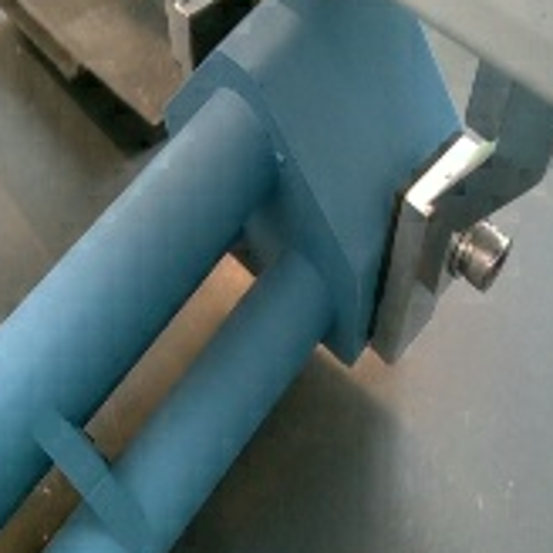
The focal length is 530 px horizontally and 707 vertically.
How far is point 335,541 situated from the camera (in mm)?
134

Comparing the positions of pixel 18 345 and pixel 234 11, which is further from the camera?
pixel 234 11

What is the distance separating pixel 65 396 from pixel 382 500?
87 millimetres

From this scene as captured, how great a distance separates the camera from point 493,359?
0.555ft

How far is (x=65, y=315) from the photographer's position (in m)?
0.095

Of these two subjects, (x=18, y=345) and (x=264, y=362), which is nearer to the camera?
(x=18, y=345)

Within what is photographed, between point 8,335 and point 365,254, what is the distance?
74 millimetres

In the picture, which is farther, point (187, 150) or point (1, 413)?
point (187, 150)

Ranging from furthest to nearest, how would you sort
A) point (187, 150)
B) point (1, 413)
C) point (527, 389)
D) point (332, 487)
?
point (527, 389), point (332, 487), point (187, 150), point (1, 413)

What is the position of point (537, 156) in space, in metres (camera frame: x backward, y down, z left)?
(-0.095, -0.016, -0.046)

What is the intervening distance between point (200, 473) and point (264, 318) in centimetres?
2.9

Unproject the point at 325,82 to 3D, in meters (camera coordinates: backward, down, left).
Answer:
(-0.117, -0.031, -0.011)

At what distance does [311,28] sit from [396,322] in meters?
0.053

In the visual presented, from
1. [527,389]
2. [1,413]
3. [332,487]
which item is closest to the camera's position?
[1,413]

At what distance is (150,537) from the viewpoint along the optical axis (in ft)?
0.332

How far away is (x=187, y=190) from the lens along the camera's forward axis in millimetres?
107

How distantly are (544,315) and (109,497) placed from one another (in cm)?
15.0

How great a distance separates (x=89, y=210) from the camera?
0.660 feet

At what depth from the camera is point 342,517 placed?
0.453 ft

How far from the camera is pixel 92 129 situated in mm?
229

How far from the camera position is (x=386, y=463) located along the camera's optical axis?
14.7cm

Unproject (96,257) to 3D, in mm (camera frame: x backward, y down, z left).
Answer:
(-100, -3, 34)
